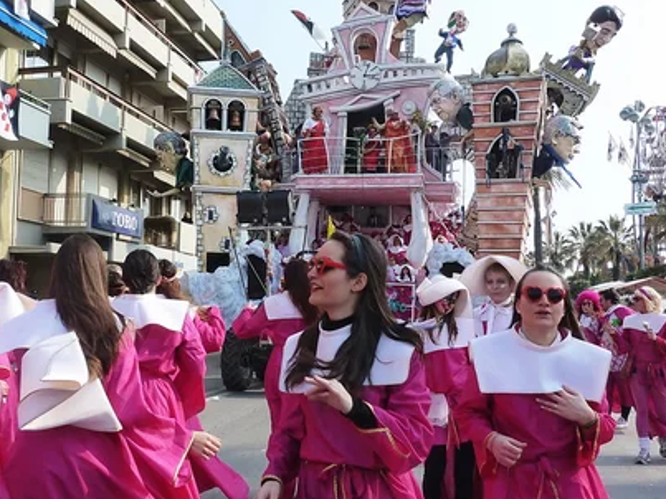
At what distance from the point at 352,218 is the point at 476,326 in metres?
12.0

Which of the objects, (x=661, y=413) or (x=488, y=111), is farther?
(x=488, y=111)

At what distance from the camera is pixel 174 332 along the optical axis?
14.9 feet

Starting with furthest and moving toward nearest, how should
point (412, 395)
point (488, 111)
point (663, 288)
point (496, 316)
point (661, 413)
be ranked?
1. point (663, 288)
2. point (488, 111)
3. point (661, 413)
4. point (496, 316)
5. point (412, 395)

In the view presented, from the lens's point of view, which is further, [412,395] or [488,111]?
[488,111]

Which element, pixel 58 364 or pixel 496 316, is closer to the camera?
pixel 58 364

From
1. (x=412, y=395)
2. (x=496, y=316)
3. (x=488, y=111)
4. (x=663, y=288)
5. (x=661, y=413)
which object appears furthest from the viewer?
(x=663, y=288)

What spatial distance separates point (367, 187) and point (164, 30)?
18500 mm

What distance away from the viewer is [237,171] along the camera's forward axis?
18.4m

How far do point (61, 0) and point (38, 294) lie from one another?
828 cm

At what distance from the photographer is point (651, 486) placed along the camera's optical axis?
716 cm

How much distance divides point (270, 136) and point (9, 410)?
51.2ft

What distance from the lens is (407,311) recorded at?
13.9 m

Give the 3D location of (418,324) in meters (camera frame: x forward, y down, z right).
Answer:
(5.38, 0.50, 0.57)

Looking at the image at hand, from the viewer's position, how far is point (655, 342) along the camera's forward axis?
8.16 m

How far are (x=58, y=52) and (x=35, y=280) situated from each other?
7.04 m

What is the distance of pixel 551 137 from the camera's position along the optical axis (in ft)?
58.6

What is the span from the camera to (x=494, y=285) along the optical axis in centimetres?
505

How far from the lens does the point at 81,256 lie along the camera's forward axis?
309 cm

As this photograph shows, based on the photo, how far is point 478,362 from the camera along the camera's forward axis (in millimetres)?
3104

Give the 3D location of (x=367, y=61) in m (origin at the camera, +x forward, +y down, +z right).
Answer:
(18.06, -4.19, 0.77)

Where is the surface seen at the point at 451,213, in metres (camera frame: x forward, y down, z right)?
(19.03, -0.83, 2.77)

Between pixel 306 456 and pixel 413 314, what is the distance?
10476mm
